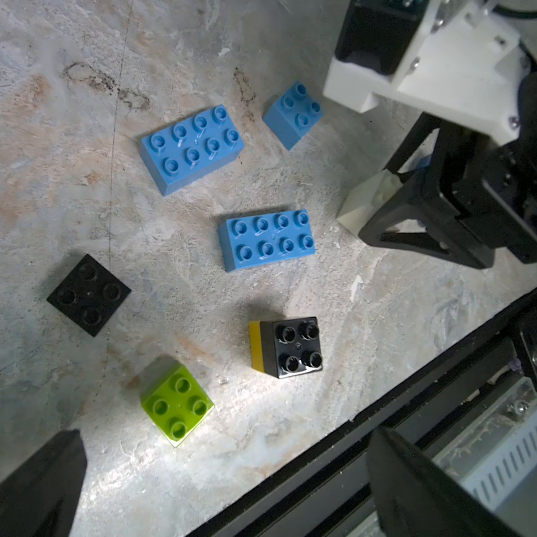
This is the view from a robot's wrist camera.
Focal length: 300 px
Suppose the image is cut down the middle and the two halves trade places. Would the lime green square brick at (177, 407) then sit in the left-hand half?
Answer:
no
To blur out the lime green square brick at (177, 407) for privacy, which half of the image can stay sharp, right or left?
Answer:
right
